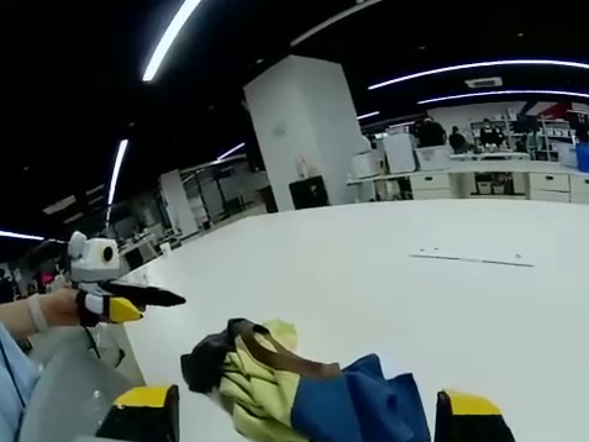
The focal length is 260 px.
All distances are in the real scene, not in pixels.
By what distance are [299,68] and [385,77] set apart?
93.48 inches

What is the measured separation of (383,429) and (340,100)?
3516 mm

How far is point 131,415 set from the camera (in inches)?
2.34

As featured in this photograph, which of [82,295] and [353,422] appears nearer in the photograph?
[353,422]

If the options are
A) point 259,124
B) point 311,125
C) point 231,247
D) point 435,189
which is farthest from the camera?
point 259,124

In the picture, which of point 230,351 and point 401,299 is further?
point 401,299

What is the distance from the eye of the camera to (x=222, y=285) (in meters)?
0.685

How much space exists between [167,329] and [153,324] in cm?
8.2

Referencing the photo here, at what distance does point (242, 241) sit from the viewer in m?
1.197

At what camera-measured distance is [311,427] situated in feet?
0.518

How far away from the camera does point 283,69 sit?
2825 millimetres

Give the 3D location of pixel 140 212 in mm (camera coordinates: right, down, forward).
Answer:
(-3577, -333, 5330)

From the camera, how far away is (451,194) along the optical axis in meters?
2.050

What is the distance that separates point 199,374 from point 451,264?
1.617 feet

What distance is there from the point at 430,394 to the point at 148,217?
6.338 m

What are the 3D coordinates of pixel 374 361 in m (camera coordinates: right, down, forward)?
(0.087, 0.147, 0.239)

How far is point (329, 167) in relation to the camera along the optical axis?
114.59 inches

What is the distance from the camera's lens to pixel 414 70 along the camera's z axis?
3.819 m

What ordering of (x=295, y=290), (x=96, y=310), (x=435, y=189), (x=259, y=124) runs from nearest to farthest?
(x=96, y=310) < (x=295, y=290) < (x=435, y=189) < (x=259, y=124)

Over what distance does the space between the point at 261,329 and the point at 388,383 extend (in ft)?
0.552

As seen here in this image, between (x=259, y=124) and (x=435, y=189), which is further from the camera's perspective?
(x=259, y=124)

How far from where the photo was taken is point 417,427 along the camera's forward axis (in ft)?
0.530

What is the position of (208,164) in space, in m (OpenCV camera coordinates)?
(-1.986, -1.359, 5.751)
